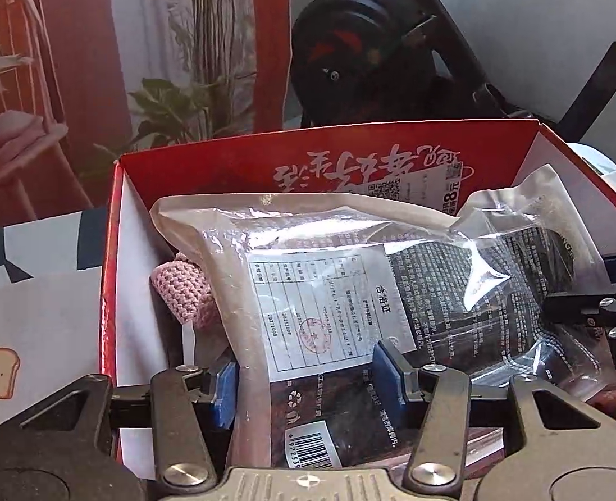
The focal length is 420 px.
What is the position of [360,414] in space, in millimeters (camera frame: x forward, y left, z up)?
(151, -20, -62)

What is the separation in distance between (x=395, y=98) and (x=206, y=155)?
2.980 feet

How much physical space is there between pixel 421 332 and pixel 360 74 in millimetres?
1022

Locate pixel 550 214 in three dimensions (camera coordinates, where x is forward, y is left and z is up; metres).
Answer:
(0.227, -0.149, 0.022)

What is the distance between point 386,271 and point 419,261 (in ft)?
0.060

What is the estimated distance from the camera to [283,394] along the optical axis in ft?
0.477

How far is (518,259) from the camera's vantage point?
21.2cm

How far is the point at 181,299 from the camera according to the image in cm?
19.6

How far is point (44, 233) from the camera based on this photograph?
1.194 ft

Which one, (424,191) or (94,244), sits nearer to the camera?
(424,191)

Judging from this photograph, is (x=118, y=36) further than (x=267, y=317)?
Yes

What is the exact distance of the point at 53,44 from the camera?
1.589ft

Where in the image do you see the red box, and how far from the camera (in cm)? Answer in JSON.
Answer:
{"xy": [181, 164], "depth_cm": 23.6}

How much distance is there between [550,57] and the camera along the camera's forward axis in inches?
35.46

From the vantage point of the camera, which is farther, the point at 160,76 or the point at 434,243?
the point at 160,76

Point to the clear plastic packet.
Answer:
(329,288)

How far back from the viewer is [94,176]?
0.674m

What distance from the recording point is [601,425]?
65mm

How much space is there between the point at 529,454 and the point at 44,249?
41.2 centimetres
